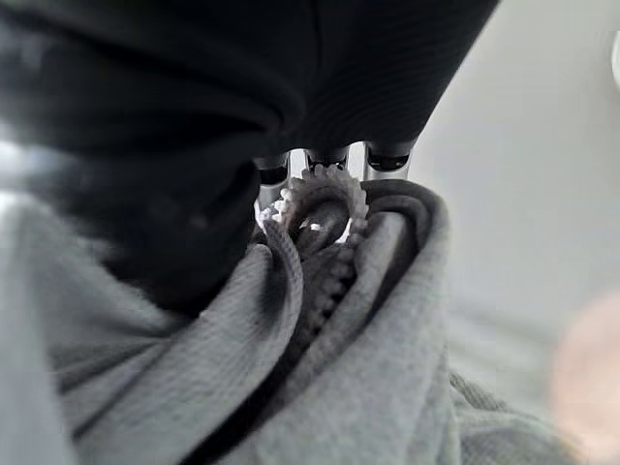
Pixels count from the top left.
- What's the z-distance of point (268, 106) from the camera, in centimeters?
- Roughly 6.2 centimeters from the viewpoint.
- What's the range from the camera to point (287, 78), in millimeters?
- Close to 59 millimeters.
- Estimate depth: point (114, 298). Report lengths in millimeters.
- Roughly 65 millimeters from the viewpoint.
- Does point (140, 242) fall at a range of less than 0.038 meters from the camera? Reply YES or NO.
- NO
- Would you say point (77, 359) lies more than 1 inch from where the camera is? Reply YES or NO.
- YES
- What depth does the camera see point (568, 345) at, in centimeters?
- Depth: 48.4 centimeters.
